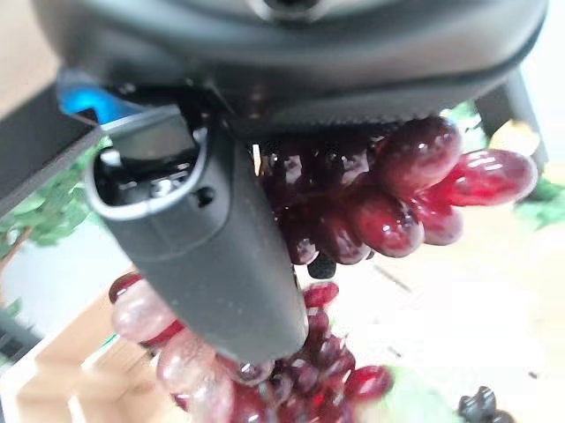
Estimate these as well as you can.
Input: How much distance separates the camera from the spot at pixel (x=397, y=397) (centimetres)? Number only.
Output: 18.4
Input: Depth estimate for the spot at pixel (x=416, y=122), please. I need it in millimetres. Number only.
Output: 74
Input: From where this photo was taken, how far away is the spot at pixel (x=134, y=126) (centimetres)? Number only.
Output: 5.4
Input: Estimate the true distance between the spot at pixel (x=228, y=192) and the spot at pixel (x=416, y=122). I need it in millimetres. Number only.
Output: 55
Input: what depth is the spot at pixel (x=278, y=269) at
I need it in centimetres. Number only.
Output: 7.9
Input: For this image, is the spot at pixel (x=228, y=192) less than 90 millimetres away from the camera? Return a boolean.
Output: true
